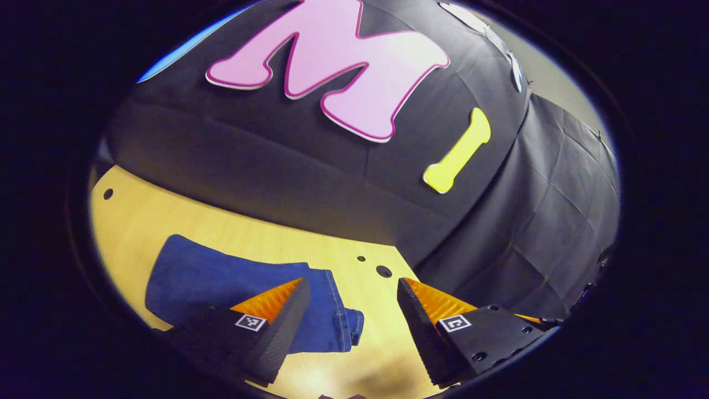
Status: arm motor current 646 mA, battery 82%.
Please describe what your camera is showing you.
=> I see a light wood-coloured table with a folded dark blue denim-like cloth on it, and my black and orange gripper fingers in front. Behind the table hangs black fabric decorated with large cut-out shapes, including a pink letter M and a smaller yellow piece.
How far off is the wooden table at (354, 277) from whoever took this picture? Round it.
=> 43 cm
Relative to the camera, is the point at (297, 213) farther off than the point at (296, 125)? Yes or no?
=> Yes
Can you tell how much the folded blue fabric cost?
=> No, I can't tell its price from a photo.
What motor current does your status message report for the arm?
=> 646 mA.
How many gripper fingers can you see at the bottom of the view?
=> Two gripper fingers.
